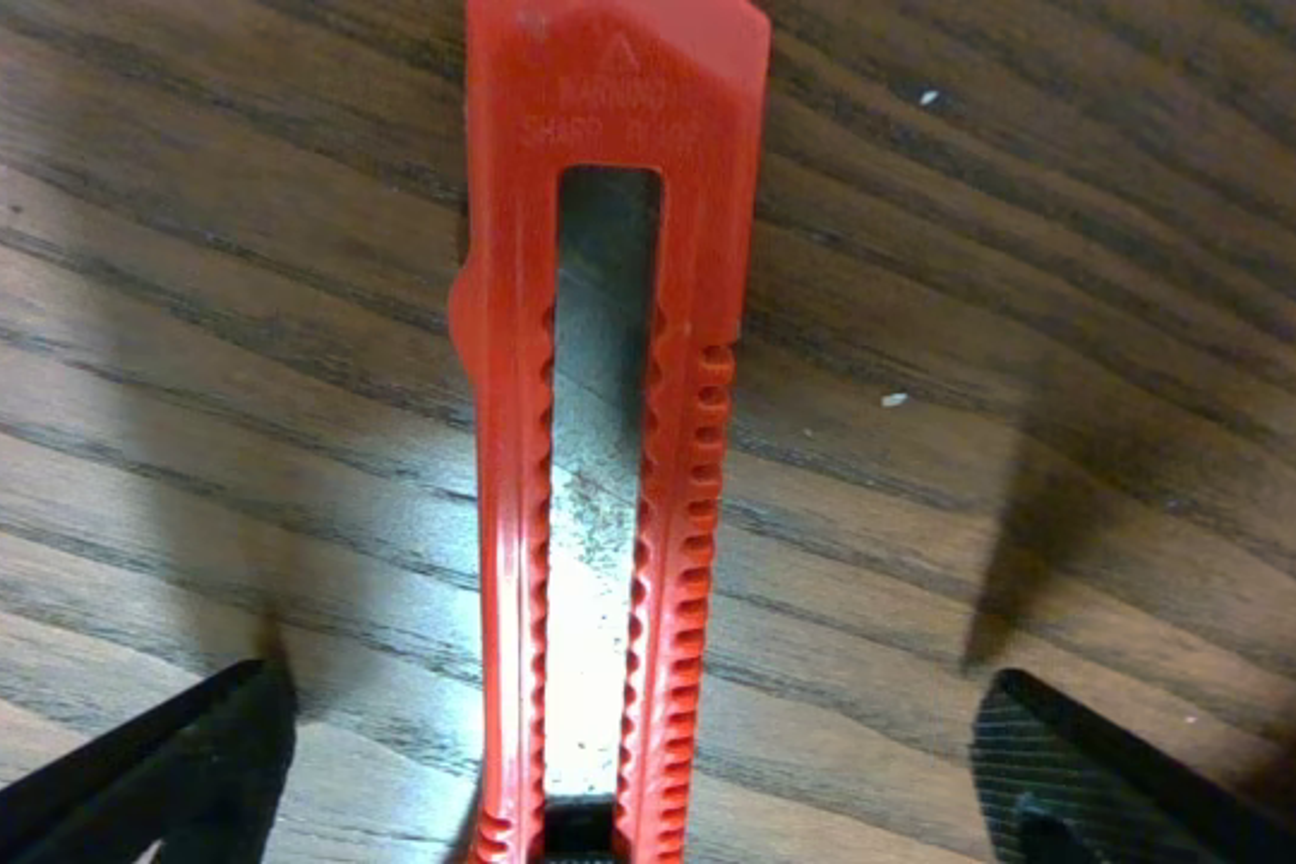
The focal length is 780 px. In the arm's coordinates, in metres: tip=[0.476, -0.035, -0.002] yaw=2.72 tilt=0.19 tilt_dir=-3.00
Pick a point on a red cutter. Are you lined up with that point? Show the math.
Red cutter: pixel (613, 82)
Where the gripper would land: (622, 706)
Offset right in the image ≈ -0.003 m
Offset up in the image ≈ 0.070 m
Image right, in the arm's axes = (cos(yaw), sin(yaw)) = (cos(2.72), sin(2.72)) = (-0.912, 0.409)
Image up, in the arm's axes = (-sin(yaw), cos(yaw)) = (-0.409, -0.912)
Move = offset right · image right + offset up · image up = -0.003 · (-0.912, 0.409) + 0.070 · (-0.409, -0.912) = (-0.026, -0.065) m
New position = tip + move = (0.476, -0.035) + (-0.026, -0.065) = (0.450, -0.100) m
Length of the move = √((-0.026)² + (-0.065)²) = 0.070 m
Lined up (within 0.02 m)? 0.070 ≥ 0.02, so no
